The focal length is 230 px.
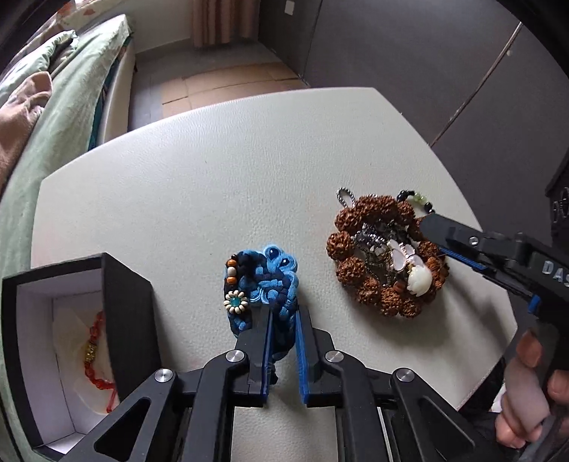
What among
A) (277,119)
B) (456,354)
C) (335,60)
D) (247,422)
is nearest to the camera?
(247,422)

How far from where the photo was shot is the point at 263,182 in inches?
6.85

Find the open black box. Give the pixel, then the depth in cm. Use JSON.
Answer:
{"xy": [130, 291], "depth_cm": 9.8}

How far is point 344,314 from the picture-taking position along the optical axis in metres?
0.14

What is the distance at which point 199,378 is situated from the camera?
65 mm

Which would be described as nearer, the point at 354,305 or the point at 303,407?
the point at 303,407

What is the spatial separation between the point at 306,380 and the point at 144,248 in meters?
0.14

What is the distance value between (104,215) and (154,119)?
2.940 ft

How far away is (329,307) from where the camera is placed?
0.14 m

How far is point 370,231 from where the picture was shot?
0.492ft

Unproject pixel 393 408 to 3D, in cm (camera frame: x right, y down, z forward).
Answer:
(3.8, 5.9, 5.5)

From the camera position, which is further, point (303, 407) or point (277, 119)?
point (277, 119)

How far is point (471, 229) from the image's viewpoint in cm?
10.4

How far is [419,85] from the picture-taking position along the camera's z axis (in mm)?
476

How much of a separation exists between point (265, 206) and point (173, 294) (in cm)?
8.8

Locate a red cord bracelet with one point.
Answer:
[96, 351]

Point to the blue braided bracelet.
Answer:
(269,280)

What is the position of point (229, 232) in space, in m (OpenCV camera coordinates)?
(-0.037, 0.001, 0.154)

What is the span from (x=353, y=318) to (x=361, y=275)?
0.03 m

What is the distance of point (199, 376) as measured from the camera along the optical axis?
6.7 cm
